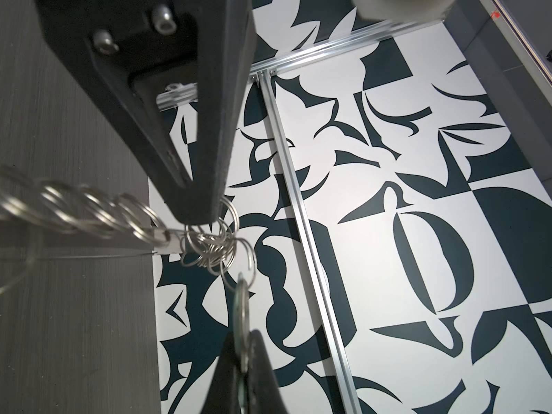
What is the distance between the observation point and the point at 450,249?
1.921 ft

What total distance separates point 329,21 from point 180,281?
0.783 m

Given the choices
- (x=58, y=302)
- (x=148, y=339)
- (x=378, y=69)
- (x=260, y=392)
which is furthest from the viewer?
(x=378, y=69)

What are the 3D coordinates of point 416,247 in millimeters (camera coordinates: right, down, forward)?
(318, 88, 590)

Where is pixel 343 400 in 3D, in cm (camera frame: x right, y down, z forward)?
(13.2, 36.7, 48.9)

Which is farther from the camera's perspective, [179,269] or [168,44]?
[179,269]

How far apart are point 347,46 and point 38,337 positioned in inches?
36.80

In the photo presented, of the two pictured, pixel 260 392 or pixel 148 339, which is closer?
pixel 260 392

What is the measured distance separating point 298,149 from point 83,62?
62.5cm

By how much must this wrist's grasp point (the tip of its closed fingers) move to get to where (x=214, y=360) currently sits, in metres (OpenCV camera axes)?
(-0.136, 0.295, 0.447)

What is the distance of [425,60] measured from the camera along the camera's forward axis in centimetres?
72.5

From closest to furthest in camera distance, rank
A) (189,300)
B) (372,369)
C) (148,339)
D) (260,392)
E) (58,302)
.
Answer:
(260,392)
(58,302)
(148,339)
(372,369)
(189,300)

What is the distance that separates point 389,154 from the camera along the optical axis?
25.76 inches

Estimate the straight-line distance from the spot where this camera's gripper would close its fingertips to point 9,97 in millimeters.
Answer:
466

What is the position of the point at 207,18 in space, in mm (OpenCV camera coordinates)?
(-21, -52, 67)

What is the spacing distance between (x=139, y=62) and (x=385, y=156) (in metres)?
0.665

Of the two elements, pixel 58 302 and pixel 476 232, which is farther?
pixel 476 232

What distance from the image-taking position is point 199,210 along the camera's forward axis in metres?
0.086

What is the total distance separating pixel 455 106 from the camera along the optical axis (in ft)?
2.234

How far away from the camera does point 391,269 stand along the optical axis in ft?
1.902

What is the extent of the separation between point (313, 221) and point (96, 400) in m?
0.536

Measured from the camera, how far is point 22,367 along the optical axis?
0.776 feet

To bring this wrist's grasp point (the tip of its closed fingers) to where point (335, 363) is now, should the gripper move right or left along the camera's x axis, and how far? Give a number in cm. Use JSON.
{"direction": "right", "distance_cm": 13.5}

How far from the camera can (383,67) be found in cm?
72.7

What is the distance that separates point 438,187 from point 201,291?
637mm

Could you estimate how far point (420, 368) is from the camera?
0.526 metres

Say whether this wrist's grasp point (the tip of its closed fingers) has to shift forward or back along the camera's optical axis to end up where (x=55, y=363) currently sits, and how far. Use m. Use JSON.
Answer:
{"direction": "forward", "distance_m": 0.182}
